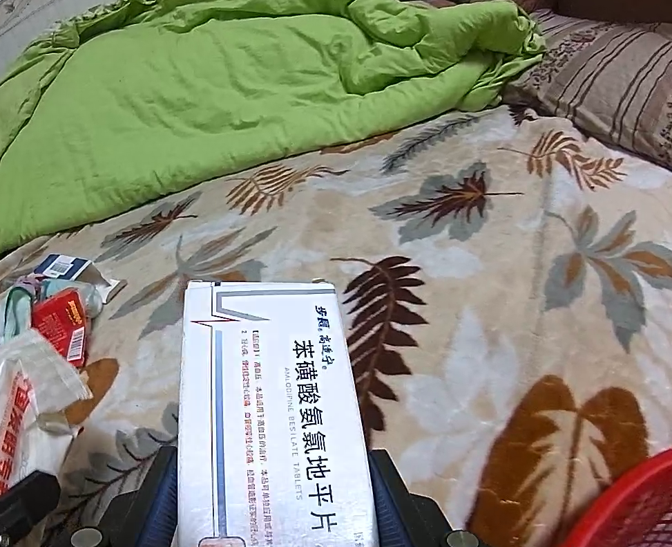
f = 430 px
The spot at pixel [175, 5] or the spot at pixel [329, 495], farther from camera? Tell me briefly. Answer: The spot at pixel [175, 5], by depth.
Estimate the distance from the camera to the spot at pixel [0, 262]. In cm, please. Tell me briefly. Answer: It's about 54 cm away.
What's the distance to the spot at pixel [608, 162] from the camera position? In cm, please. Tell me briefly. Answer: Depth: 42 cm.
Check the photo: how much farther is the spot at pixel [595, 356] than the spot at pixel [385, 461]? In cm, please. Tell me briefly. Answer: My estimate is 11 cm.
